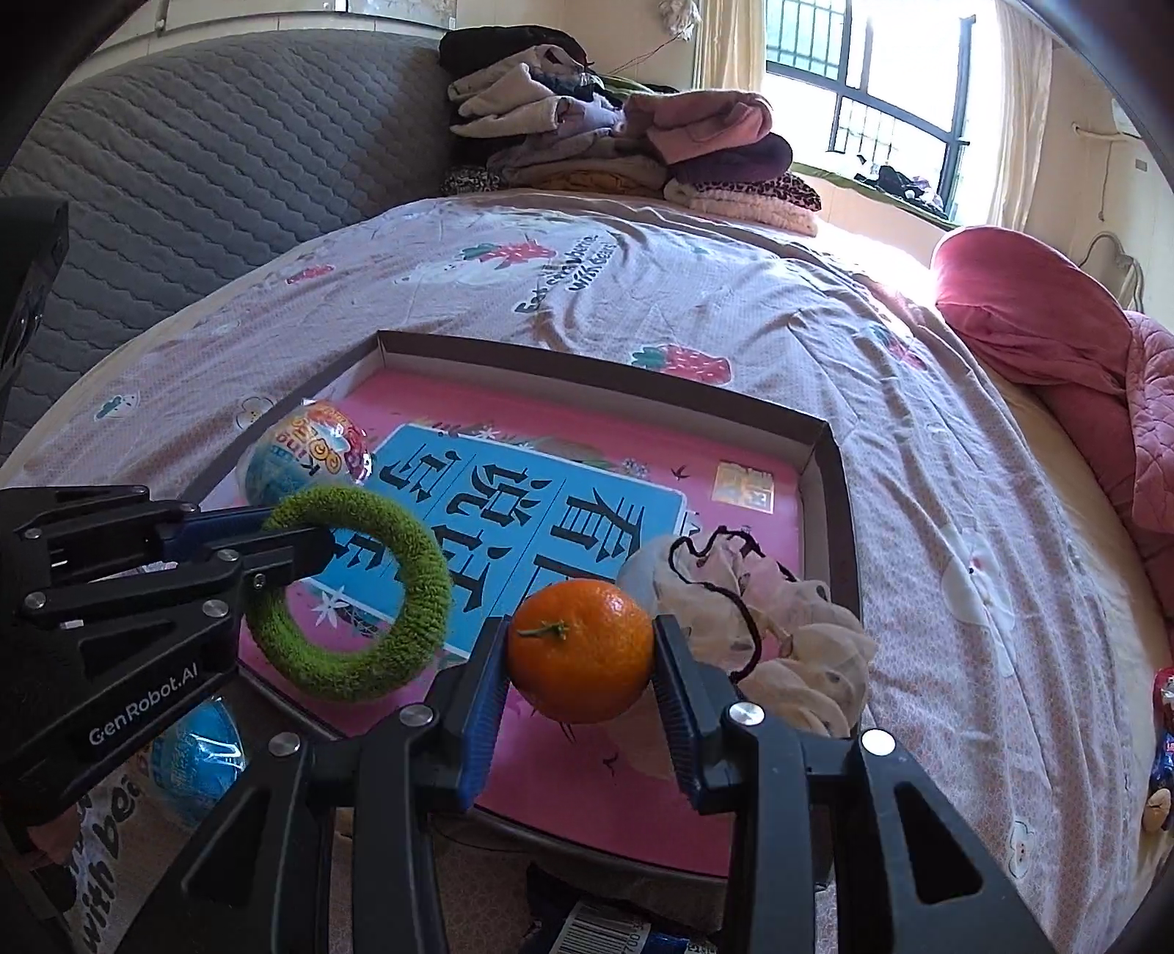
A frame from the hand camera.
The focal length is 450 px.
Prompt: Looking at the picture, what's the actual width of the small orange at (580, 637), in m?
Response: 0.035 m.

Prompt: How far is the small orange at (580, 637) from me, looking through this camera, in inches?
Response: 4.0 in.

